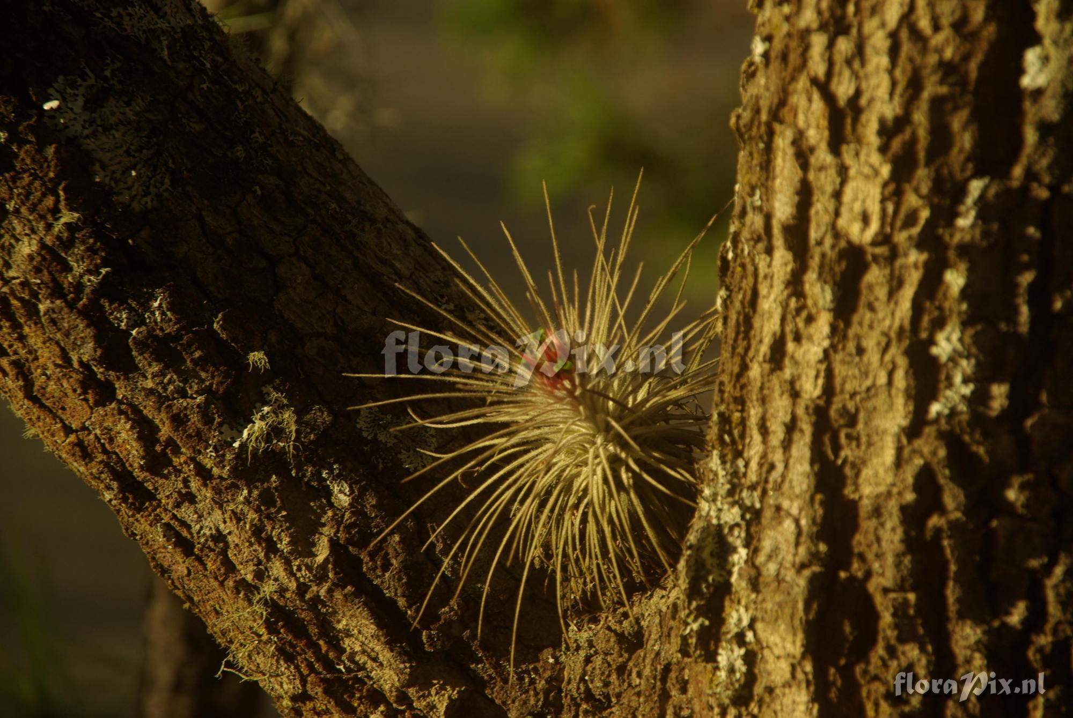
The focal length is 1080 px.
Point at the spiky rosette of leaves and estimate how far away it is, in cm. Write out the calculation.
Pixel: (571, 424)
Edge pixels: (511, 665), (609, 201)
Size in the image = √((609 − 511)² + (665 − 201)²) = 474 px
True size ≈ 14.0 cm
Distance from the camera = focal length × true size ÷ size in the image = 1080 × 14.0 ÷ 474 = 31.9 cm
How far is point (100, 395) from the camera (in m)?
0.318
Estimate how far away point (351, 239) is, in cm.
33.6
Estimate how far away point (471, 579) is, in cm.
32.6
